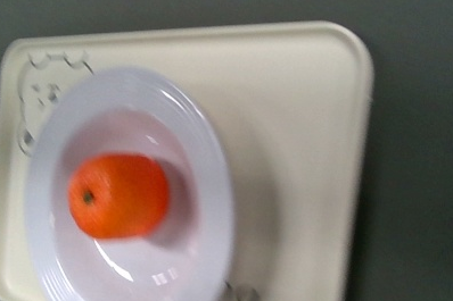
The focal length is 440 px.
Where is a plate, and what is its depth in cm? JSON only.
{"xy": [142, 293], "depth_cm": 36.5}
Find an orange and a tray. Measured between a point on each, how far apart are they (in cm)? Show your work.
Orange: pixel (117, 191), depth ≈ 30.6 cm
Tray: pixel (281, 91), depth ≈ 30.1 cm
Difference in the image plane ≈ 13.2 cm
Depth difference = 30.6 − 30.1 = 0.5 cm
Distance = √(difference in the image plane² + depth difference²) = √(13.2² + 0.5²) = 13.2 cm
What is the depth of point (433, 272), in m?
0.256
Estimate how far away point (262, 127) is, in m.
0.309
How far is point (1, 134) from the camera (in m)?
0.462
